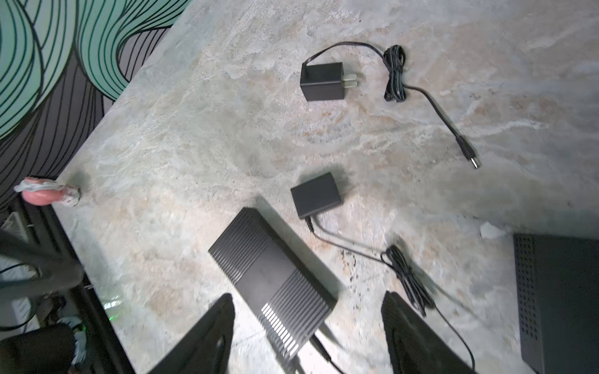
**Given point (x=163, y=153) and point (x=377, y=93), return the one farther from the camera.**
Point (x=163, y=153), by depth.

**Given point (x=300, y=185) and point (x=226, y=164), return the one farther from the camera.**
Point (x=226, y=164), by depth.

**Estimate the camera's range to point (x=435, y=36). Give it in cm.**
About 25.2 cm.

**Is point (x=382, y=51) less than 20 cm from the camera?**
Nope.

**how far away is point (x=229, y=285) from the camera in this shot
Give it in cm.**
Somewhere near 26.2 cm.

